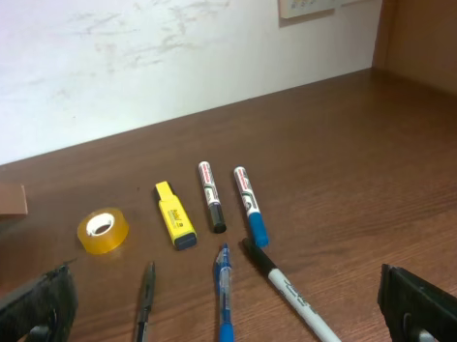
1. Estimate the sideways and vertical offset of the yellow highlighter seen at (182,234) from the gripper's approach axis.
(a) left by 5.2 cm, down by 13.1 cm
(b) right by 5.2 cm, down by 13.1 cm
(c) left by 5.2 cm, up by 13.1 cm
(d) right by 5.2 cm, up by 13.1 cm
(a)
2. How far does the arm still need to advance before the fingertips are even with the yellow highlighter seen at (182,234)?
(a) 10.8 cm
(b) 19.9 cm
(b)
